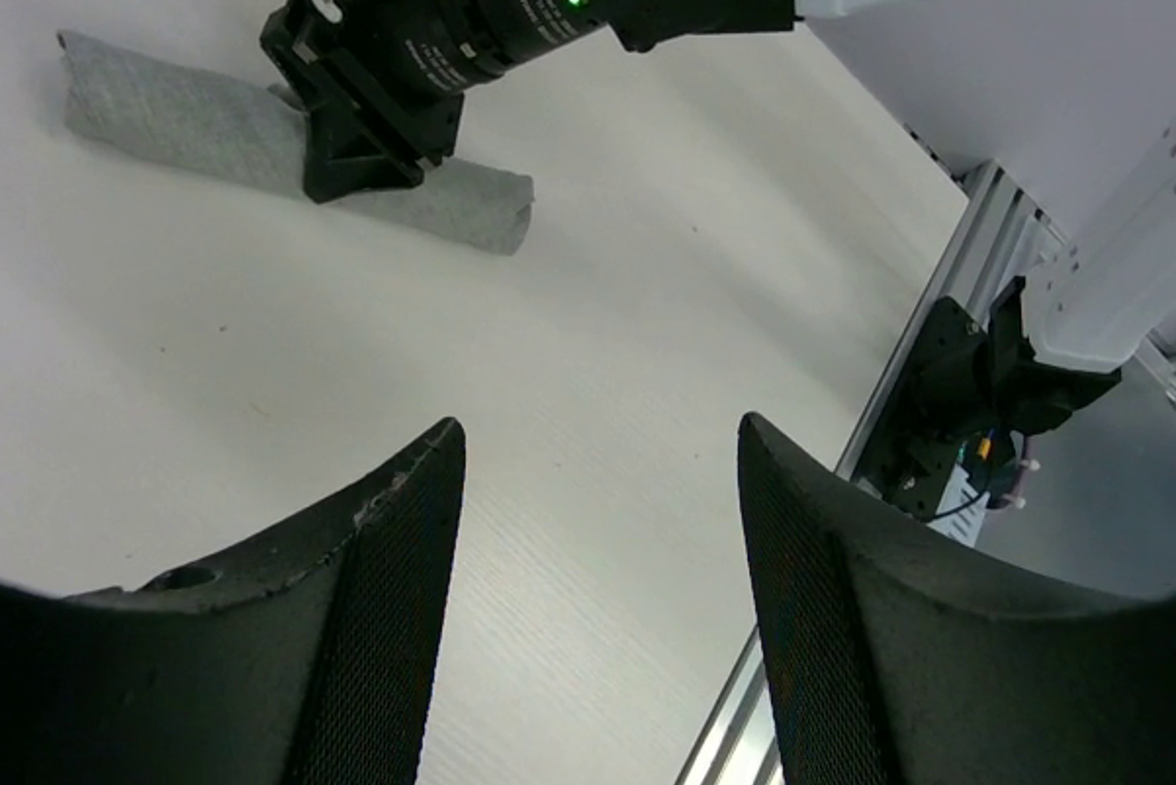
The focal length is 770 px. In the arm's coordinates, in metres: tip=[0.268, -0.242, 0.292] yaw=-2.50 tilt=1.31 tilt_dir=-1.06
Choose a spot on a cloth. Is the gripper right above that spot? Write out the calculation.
Cloth: at (171, 114)
Going straight down, the gripper lands at: (364, 561)
Gap right in the image ≈ -0.128 m
Gap up in the image ≈ 0.217 m
Image right, in the arm's axes = (cos(yaw), sin(yaw)) = (cos(-2.50), sin(-2.50)) = (-0.801, -0.598)
Image up, in the arm's axes = (-sin(yaw), cos(yaw)) = (0.598, -0.801)
Move = gap right · image right + gap up · image up = -0.128 · (-0.801, -0.598) + 0.217 · (0.598, -0.801) = (0.232, -0.097) m
Target = tip + move = (0.268, -0.242) + (0.232, -0.097) = (0.500, -0.339) m
Length of the move = √(0.232² + (-0.097)²) = 0.251 m
Lined up (within 0.02 m)? 0.251 ≥ 0.02, so no
